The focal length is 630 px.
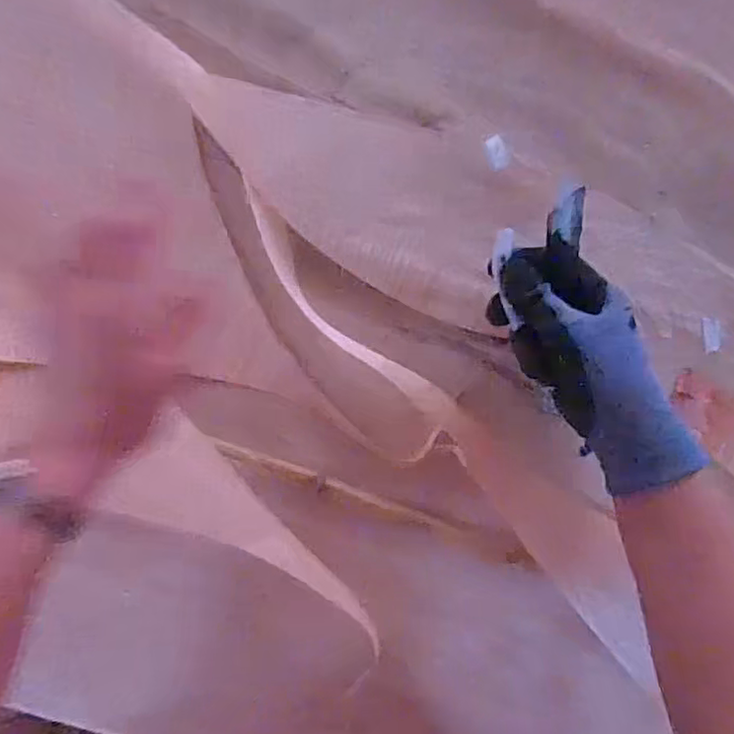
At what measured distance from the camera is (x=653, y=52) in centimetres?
49.2

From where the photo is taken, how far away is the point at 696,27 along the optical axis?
0.49 m

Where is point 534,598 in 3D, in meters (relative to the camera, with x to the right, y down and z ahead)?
(0.128, 0.177, 0.483)

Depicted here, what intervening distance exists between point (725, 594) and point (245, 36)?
500 mm

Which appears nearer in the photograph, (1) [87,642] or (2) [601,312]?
(2) [601,312]

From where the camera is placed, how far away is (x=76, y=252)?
0.40m

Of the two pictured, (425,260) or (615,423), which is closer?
(615,423)

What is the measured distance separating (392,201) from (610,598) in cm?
34.1

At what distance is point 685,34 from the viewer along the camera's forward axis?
49.3 cm

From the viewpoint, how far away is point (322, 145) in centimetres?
45.2

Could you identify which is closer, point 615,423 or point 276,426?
point 615,423

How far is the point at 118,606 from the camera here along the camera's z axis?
0.45m

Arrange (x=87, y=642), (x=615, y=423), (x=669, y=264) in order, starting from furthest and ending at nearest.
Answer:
(x=669, y=264) > (x=87, y=642) > (x=615, y=423)

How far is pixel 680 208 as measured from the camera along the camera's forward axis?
1.608 feet

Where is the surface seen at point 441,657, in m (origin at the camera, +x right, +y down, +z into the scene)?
(0.058, 0.227, 0.495)

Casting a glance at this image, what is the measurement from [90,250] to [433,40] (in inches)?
11.54

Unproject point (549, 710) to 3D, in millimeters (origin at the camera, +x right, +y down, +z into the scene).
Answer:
(144, 273, 500)

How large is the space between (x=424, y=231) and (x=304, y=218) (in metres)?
0.09

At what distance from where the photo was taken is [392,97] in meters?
0.47

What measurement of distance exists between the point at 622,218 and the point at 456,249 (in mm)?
136

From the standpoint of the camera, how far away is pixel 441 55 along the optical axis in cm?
47.5

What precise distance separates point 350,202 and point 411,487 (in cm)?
21.5

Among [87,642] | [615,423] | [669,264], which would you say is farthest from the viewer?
[669,264]
